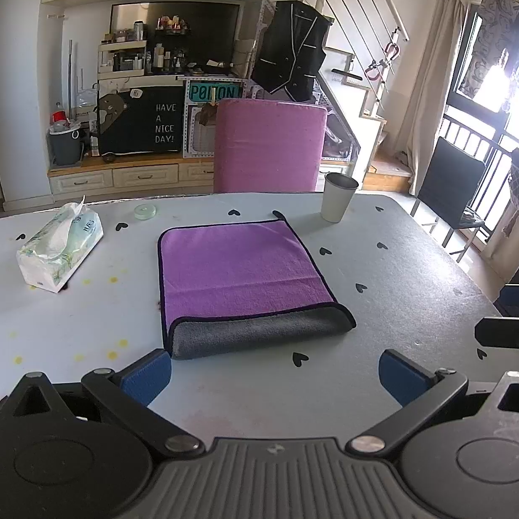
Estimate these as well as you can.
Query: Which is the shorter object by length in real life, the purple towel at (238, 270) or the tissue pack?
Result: The tissue pack
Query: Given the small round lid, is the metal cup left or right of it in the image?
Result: Right
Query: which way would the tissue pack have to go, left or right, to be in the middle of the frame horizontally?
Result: Right
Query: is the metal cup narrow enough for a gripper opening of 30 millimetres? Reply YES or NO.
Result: NO
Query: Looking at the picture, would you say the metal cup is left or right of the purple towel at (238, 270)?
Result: Right
